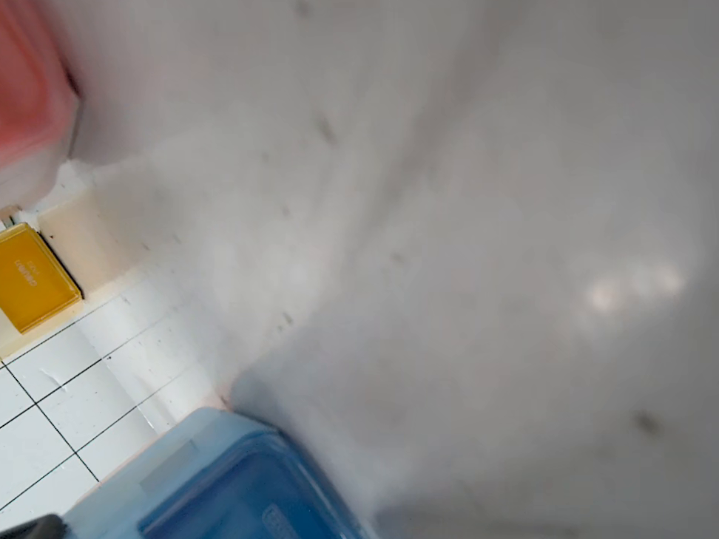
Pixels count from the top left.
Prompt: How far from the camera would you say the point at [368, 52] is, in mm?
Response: 35 millimetres

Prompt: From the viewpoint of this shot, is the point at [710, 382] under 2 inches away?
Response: Yes

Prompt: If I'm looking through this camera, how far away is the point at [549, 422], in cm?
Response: 4.0 centimetres

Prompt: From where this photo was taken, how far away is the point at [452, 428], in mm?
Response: 53 millimetres

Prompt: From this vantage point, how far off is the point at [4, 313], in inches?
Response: 10.6 inches

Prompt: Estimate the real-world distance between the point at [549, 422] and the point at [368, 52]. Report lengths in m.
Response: 0.030 metres

